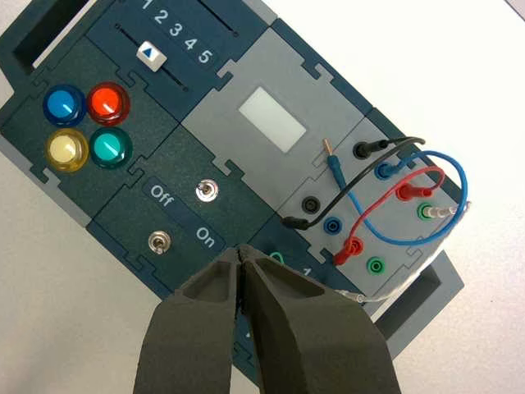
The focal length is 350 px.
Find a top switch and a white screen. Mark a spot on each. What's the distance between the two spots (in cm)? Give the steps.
Top switch: at (207, 191), depth ≈ 26.3 cm
White screen: at (272, 119), depth ≈ 26.2 cm
Gap in the image plane ≈ 7.3 cm
Depth gap = 26.3 - 26.2 = 0.1 cm
Straight-line distance = sqrt(gap in the image plane^2 + depth gap^2) = sqrt(7.3^2 + 0.1^2) = 7.3 cm
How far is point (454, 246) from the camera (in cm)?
33.7
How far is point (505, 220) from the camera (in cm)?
33.2
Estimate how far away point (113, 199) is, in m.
0.265
